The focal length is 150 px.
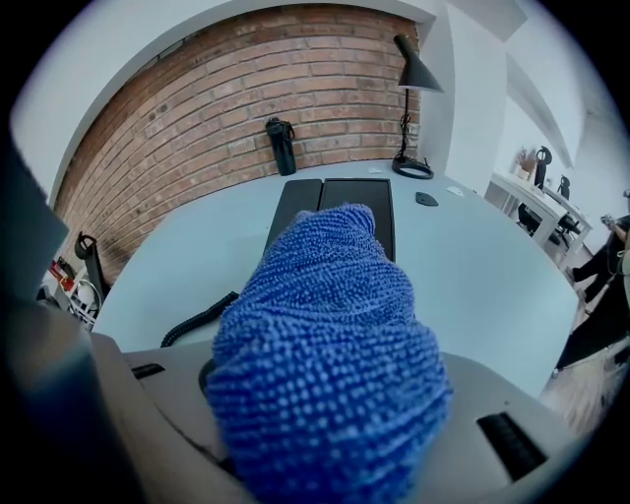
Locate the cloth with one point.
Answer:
[325, 363]

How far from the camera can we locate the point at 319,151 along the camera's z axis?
0.545 m

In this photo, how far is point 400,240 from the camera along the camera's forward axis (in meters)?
0.213

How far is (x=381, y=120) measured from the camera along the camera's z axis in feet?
1.536

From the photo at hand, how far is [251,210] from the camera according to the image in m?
0.362

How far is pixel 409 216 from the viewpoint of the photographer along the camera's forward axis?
0.256 meters

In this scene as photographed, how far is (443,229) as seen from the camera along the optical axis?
21.7 cm

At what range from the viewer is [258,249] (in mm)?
244

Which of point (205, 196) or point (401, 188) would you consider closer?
point (401, 188)

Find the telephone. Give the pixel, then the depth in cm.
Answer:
(295, 201), 15.0 cm

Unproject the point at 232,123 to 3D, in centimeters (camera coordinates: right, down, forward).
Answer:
(-31.2, -48.3, 41.6)

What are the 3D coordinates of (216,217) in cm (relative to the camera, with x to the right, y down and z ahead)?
(-28.4, -9.6, 37.4)

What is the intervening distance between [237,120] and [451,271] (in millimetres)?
750

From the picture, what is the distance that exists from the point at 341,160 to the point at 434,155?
1.357 feet

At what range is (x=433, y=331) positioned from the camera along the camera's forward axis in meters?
0.117

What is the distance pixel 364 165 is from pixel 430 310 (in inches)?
22.17

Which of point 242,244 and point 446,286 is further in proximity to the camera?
point 242,244

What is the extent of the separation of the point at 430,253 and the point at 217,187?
78.2cm

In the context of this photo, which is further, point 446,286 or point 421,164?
point 421,164
